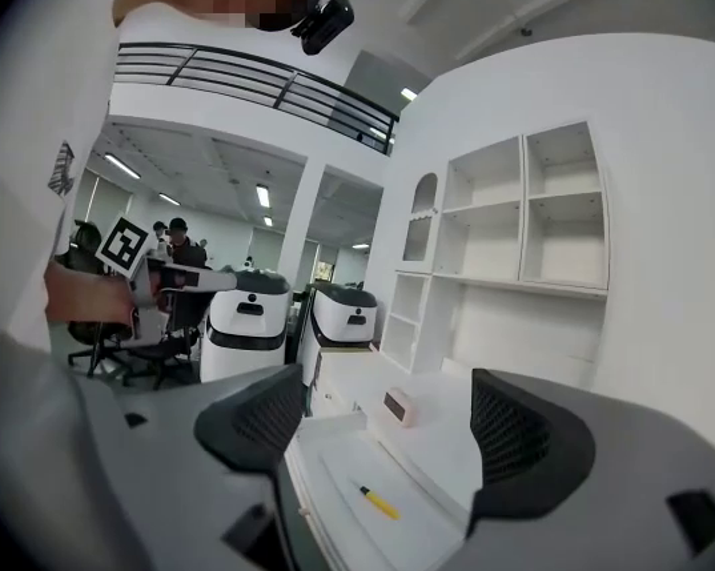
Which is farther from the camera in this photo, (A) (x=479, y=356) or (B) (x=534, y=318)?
(A) (x=479, y=356)

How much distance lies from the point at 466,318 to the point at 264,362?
1.313 m

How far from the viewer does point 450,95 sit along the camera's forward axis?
51.87 inches

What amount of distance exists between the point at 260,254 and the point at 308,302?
5.069 m

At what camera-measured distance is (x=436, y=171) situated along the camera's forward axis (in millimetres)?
948

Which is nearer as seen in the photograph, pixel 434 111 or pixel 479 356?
pixel 479 356

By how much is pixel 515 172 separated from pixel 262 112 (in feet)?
8.105

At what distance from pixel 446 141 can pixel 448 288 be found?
1.286m

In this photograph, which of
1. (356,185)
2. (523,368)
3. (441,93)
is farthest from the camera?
(356,185)

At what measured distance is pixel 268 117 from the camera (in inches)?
67.38

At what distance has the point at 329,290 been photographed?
1587 mm

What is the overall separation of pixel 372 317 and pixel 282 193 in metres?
3.157

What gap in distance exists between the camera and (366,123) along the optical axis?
225.2 centimetres

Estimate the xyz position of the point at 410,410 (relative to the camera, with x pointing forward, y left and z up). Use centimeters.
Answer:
(52.4, -14.7, -36.9)

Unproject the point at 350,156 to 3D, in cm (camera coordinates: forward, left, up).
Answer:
(209.4, 10.8, 150.9)

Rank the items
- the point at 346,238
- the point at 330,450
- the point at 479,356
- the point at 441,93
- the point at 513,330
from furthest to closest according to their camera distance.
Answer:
the point at 346,238
the point at 441,93
the point at 479,356
the point at 513,330
the point at 330,450

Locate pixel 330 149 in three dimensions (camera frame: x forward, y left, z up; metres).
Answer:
(2.001, 0.336, 1.530)

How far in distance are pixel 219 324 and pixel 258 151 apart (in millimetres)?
2330

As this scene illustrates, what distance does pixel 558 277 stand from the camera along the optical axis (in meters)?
0.573

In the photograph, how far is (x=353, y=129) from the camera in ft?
7.324

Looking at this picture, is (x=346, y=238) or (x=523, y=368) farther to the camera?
(x=346, y=238)

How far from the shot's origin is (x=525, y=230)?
53.4 cm

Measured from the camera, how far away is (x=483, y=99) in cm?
95.9
